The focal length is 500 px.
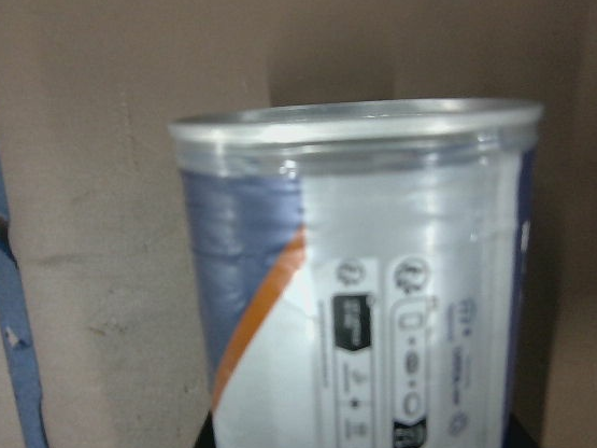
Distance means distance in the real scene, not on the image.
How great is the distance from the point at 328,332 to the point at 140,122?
0.299 ft

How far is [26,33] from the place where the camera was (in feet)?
0.472

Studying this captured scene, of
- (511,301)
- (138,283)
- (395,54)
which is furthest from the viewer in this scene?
(138,283)

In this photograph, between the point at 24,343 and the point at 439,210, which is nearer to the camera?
the point at 439,210

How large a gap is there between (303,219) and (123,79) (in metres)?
0.085

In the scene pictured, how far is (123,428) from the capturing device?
176mm

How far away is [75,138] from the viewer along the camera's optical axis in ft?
0.495

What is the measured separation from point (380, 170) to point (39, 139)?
0.362 ft

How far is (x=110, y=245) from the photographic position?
15.9 centimetres

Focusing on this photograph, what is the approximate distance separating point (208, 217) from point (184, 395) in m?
0.091

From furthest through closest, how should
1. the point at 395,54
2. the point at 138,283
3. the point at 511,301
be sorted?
the point at 138,283 → the point at 395,54 → the point at 511,301

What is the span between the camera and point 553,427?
16.9 centimetres

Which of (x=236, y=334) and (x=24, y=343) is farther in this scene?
(x=24, y=343)

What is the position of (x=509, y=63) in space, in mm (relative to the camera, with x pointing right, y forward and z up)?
(60, 140, 46)

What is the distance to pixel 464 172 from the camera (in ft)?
0.328

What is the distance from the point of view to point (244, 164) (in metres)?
0.097

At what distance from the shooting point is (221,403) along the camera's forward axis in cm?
10.8

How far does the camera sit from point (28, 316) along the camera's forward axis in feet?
0.545

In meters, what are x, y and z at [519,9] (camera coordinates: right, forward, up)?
(0.061, 0.136, 0.060)

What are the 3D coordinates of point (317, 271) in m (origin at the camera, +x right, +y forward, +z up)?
(0.004, 0.093, -0.009)

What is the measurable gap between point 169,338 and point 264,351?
3.07 inches

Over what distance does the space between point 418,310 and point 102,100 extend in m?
0.109

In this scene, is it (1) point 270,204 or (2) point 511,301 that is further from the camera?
(2) point 511,301
